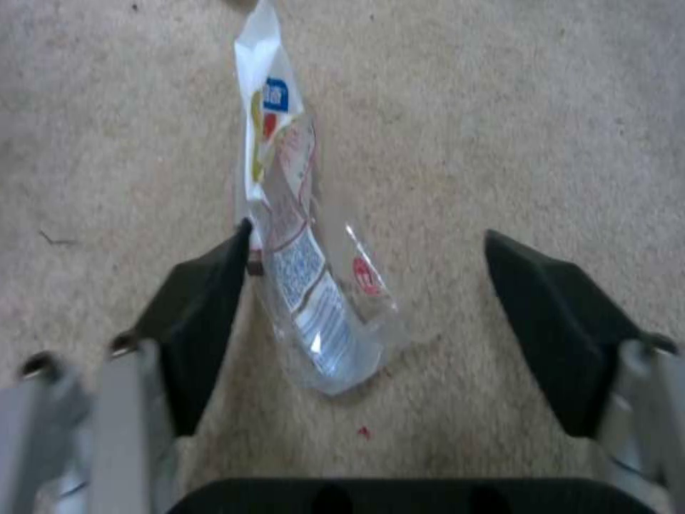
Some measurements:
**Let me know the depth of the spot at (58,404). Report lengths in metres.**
0.073 metres.

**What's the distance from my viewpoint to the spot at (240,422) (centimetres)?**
12.0 centimetres.

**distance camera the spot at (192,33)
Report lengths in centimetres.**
18.2 centimetres.

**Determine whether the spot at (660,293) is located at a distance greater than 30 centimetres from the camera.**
No.

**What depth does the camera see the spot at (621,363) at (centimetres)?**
7.8 centimetres.

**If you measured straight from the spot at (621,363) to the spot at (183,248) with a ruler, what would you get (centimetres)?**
14.3 centimetres.

